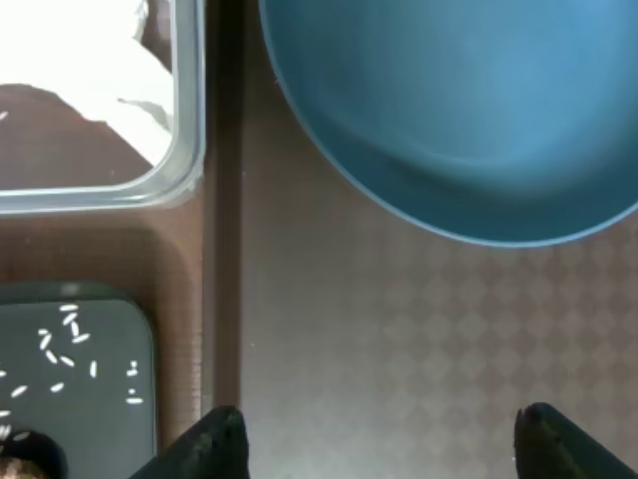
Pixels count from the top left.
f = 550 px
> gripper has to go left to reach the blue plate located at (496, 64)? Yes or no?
no
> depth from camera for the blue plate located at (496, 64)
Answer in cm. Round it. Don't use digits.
twenty-seven centimetres
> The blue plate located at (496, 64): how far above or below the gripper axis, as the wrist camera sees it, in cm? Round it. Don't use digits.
up by three centimetres
